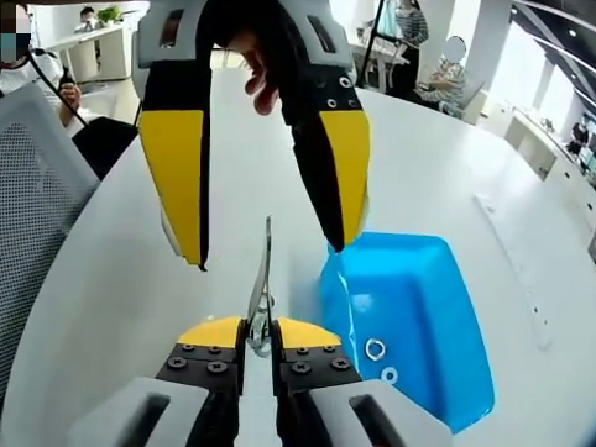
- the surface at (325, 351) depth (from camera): 85 millimeters
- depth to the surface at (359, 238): 203 millimeters
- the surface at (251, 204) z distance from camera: 276 millimeters
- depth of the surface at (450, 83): 1593 millimeters
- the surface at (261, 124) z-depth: 407 millimeters
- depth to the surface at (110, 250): 197 millimeters
